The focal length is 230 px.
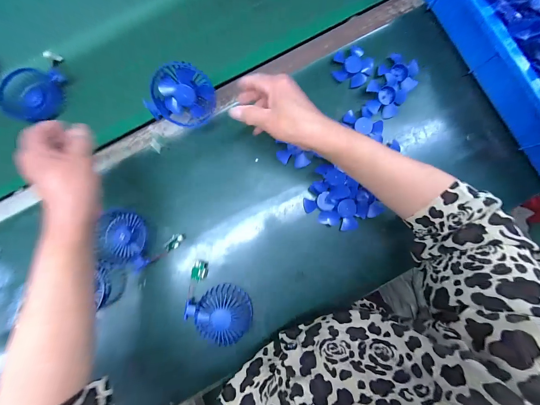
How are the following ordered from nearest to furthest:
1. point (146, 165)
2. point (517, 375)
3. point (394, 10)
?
point (517, 375)
point (146, 165)
point (394, 10)

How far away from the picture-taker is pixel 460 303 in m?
0.228

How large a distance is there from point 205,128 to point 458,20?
46.2cm

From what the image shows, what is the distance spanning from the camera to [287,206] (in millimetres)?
413

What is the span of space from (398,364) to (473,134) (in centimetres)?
42.9

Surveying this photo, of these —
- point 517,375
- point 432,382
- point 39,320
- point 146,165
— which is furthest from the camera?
point 146,165

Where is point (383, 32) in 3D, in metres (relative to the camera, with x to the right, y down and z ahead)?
(0.205, -0.308, 0.423)

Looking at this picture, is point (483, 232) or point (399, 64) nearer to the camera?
point (483, 232)

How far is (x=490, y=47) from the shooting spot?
0.364m

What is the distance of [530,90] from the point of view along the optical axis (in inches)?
13.47

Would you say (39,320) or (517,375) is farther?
(39,320)

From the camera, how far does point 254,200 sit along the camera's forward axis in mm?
417

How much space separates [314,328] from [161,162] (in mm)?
342

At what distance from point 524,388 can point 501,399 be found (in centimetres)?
1.8

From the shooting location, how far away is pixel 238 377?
0.282 metres

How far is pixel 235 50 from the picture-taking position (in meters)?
0.481

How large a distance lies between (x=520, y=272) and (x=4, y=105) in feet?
2.393

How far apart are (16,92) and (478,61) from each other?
781 mm

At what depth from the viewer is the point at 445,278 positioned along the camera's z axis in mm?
256

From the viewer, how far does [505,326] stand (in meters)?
0.192

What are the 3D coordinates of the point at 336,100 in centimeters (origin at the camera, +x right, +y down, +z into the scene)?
(12.0, -18.4, 42.2)

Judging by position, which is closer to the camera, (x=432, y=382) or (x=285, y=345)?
(x=432, y=382)

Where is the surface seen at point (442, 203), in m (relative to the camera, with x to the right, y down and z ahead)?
(0.198, 0.001, 0.269)
